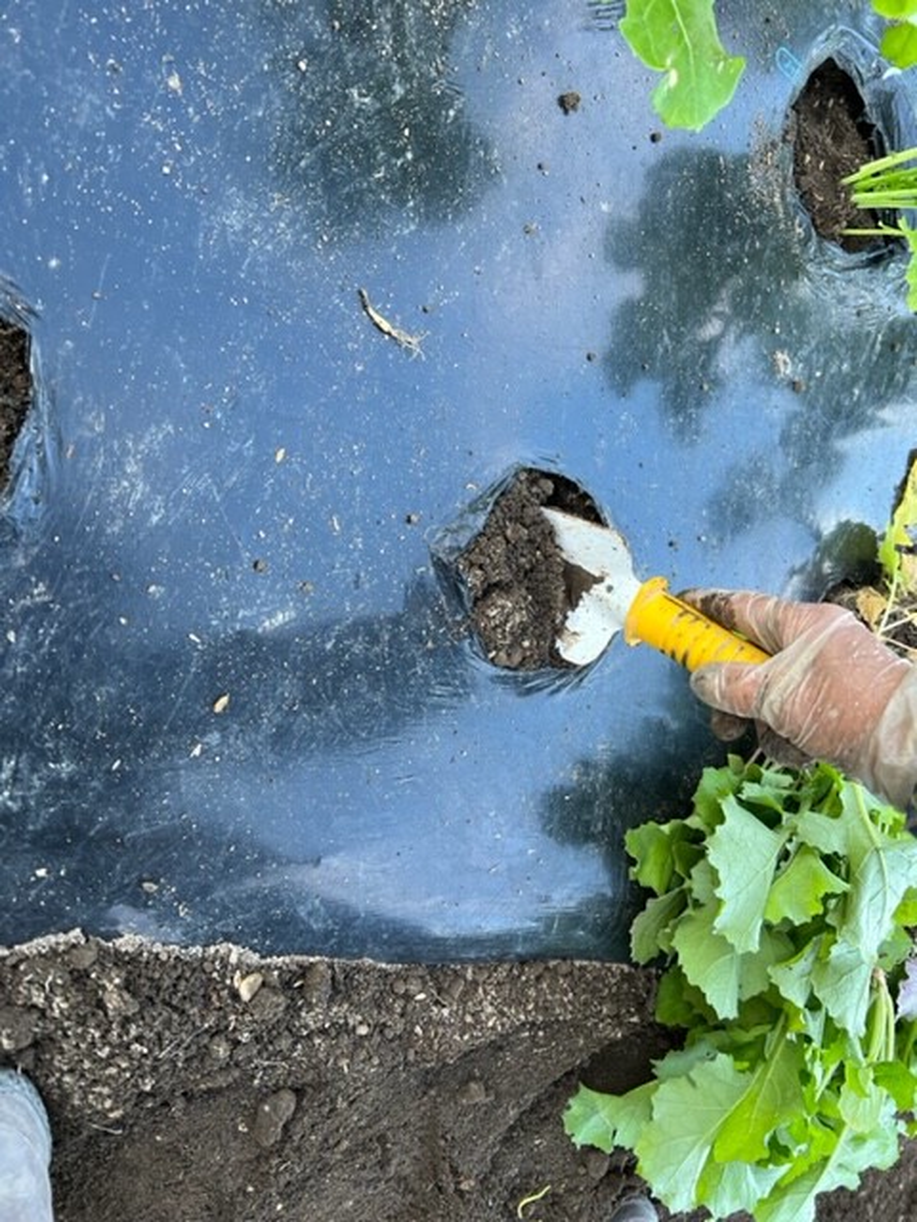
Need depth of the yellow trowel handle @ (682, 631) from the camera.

The depth is 98.3 cm.

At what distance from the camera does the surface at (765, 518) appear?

Approximately 114.1 cm.

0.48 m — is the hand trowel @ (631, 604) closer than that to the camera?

Nope.

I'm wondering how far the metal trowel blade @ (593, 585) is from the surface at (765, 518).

It's about 16.7 cm.

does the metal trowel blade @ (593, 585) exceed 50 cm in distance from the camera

Yep.

